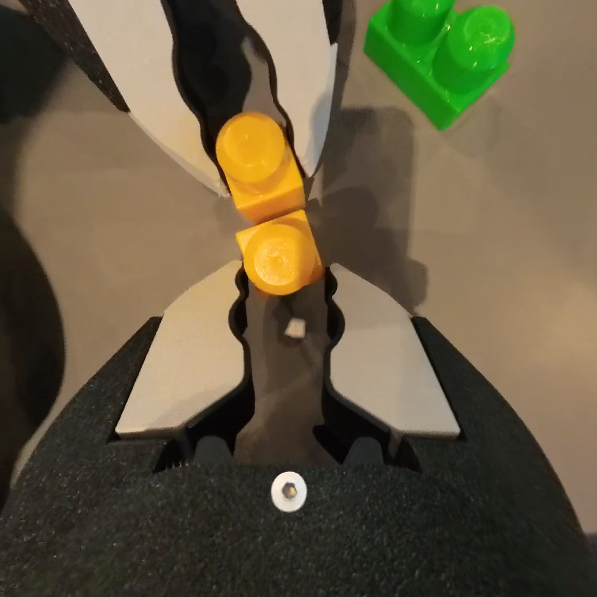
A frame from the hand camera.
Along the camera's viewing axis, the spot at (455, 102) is 13.9 centimeters out.
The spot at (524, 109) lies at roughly 15.6 centimeters from the camera.
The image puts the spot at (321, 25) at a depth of 9.6 centimeters.
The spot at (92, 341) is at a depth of 17.5 centimeters.
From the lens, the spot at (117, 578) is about 4.0 centimeters away.
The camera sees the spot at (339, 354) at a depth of 8.1 centimeters.
